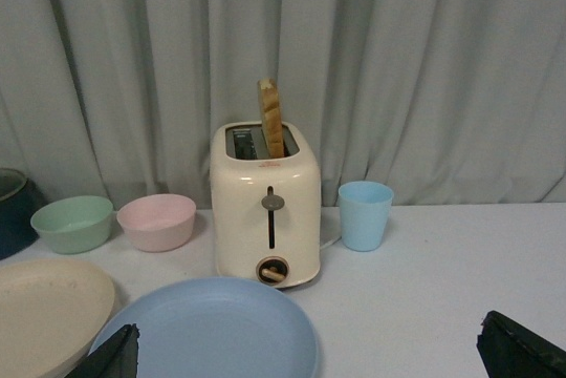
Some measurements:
Input: What tool-frame translation puts the tip on the blue plate at (229,348)? Answer in a sentence.
Output: Move the gripper 40 millimeters to the left, 259 millimeters down and 248 millimeters forward.
